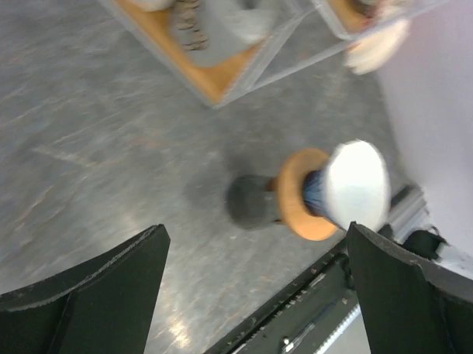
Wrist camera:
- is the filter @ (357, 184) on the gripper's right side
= yes
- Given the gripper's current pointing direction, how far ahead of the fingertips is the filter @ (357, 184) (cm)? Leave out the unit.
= 16.1
